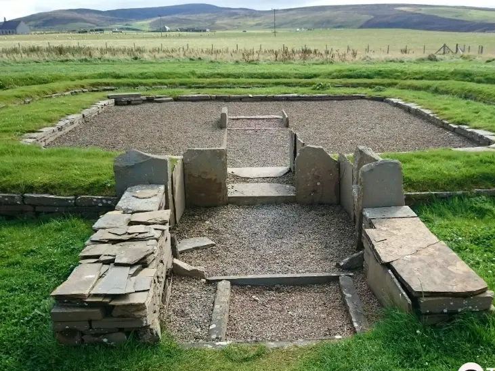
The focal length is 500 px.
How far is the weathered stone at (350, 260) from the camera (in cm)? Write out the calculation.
Opposite edges: (336, 265), (364, 253)
Actual span ~ 39.8 cm
Span in the image = sqrt((364 - 336)**2 + (265 - 253)**2) = 30 px
Depth = focal length * actual span / span in the image = 500 * 39.8 / 30 = 663.3 cm
